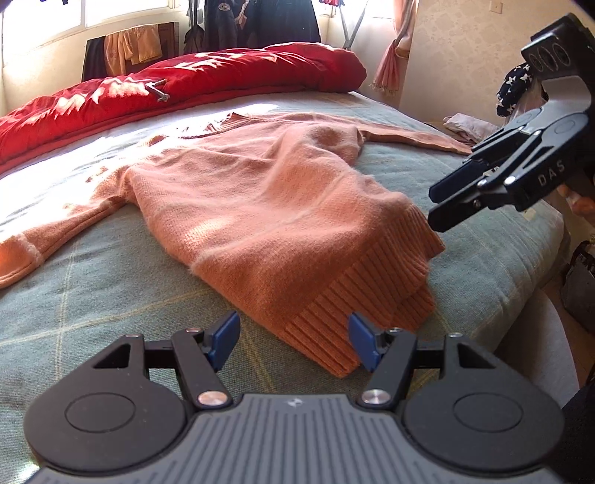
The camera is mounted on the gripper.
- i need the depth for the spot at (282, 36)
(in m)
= 1.543
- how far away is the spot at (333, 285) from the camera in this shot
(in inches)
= 7.2
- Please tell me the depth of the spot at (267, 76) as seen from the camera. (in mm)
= 747
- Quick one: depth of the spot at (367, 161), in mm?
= 424
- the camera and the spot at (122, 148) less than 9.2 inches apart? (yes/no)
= No
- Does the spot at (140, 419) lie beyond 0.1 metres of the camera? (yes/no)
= No
